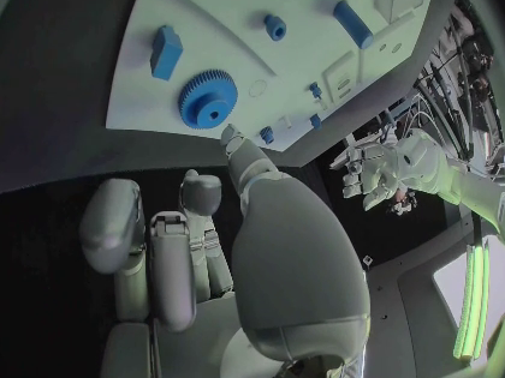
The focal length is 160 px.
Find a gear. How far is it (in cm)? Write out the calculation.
Location: (208, 100)
Opposite edges: (184, 123), (230, 77)
Size in the image = √((230 − 184)² + (123 − 77)²) = 65 px
Actual size ≈ 5.6 cm
Distance from the camera = focal length × actual size / size in the image = 160 × 5.6 / 65 = 13.8 cm
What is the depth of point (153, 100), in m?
0.12
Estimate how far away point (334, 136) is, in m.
0.52
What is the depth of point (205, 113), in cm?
13.9
